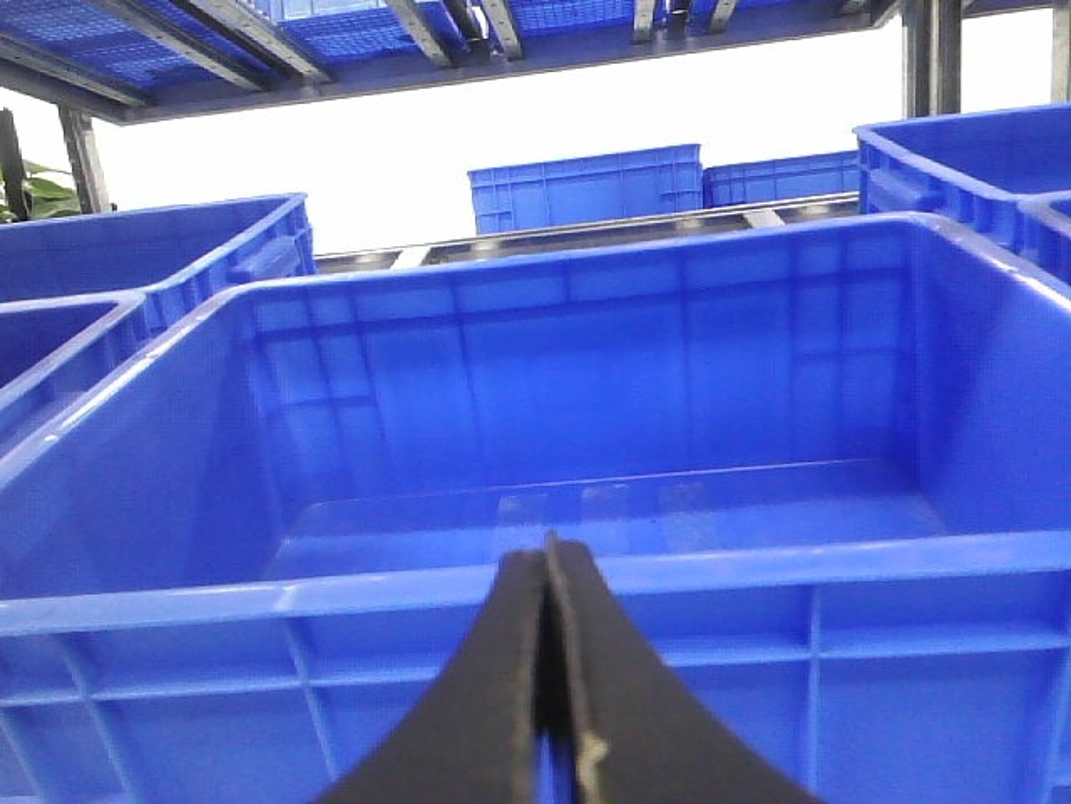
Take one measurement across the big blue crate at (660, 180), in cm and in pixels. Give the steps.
Actual span ≈ 42.5 cm
Edges: (474, 203), (700, 176)
Span in pixels = √((700 - 474)² + (203 - 176)²) = 228 px
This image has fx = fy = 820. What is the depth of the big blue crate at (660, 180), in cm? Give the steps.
Depth = focal length · actual span / span in pixels = 820 · 42.5 / 228 = 152.9 cm
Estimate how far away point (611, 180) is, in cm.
153.9
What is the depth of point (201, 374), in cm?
46.0
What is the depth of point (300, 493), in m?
0.558
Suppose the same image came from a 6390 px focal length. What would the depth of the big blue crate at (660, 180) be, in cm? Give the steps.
Depth = focal length · actual span / span in pixels = 6390 · 42.5 / 228 = 1191.1 cm
